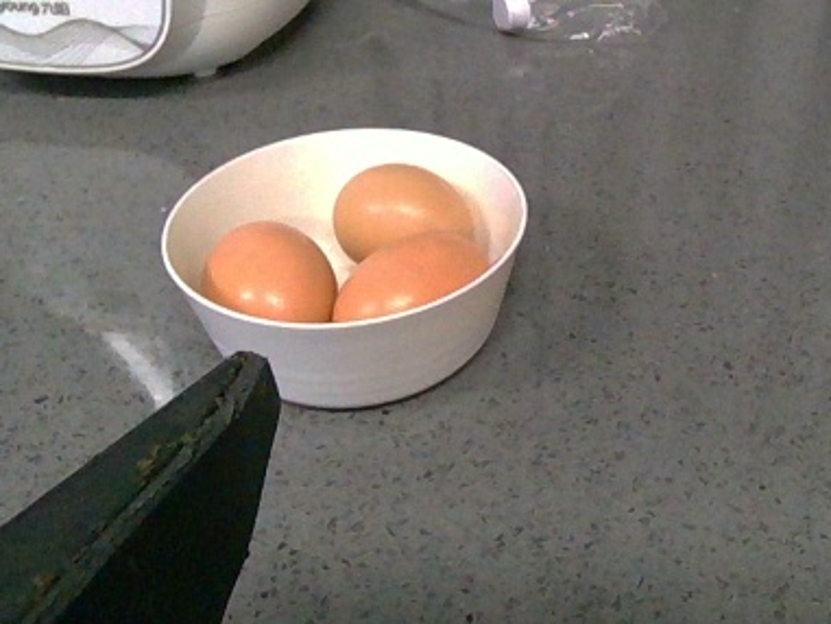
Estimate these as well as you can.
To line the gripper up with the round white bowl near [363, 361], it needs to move 0.061 m to the left.
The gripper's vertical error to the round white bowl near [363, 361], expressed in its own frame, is 0.102 m down.
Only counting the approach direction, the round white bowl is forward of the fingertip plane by 0.118 m.
